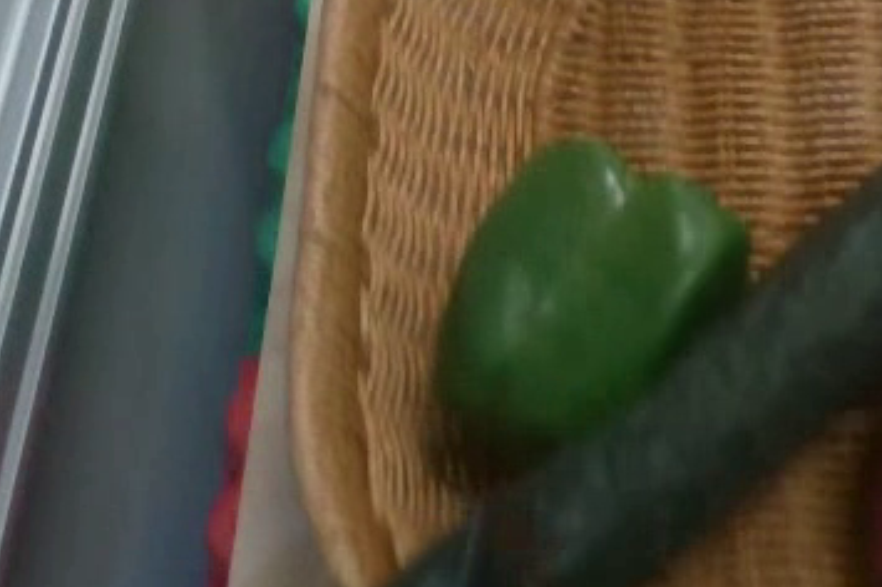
Does the dark green cucumber appear somewhere other than left of the photo's centre? Answer: Yes
Scanning the photo from its left edge to its right, does the centre come after or before the green pepper at (595, 264)? Answer: Before
For someone opposite the camera, to bring the green pepper at (595, 264) closer to the dark green cucumber, should I say move it to your right or left? Answer: Left
